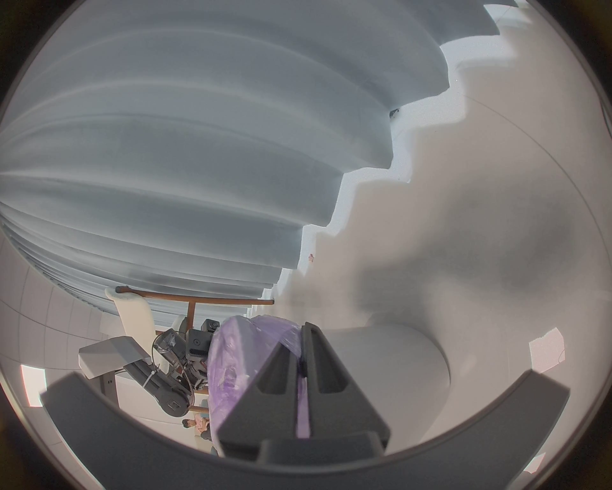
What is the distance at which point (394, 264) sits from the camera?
257 mm

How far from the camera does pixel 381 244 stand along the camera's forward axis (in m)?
0.287

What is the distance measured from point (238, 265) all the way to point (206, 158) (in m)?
0.416

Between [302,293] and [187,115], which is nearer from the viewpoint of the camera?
[187,115]

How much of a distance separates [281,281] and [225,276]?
241mm

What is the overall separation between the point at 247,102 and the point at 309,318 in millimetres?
517

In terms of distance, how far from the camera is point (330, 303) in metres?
0.394

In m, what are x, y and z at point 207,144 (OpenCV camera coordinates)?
(-0.193, -0.198, 0.267)

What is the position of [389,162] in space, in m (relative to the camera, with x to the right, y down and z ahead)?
(0.152, -0.148, 0.260)

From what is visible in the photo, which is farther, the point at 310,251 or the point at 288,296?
the point at 288,296

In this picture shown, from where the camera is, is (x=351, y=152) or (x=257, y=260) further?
(x=257, y=260)

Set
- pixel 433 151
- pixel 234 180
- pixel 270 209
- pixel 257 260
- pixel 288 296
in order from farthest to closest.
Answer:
pixel 288 296 → pixel 257 260 → pixel 270 209 → pixel 234 180 → pixel 433 151

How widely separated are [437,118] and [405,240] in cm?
21.7

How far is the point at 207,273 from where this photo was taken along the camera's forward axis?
56.3cm

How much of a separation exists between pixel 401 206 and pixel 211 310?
145.8 cm

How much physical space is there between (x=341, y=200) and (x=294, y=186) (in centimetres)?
12.7

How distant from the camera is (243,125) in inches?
10.28

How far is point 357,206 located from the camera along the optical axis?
354 millimetres

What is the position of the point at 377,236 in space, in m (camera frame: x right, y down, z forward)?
(0.135, -0.015, 0.295)

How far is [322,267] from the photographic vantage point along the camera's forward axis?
17.63 inches

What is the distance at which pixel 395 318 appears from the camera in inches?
9.22

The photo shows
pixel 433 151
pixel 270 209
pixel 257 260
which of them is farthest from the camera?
pixel 257 260

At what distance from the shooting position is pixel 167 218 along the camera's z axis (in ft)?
1.240
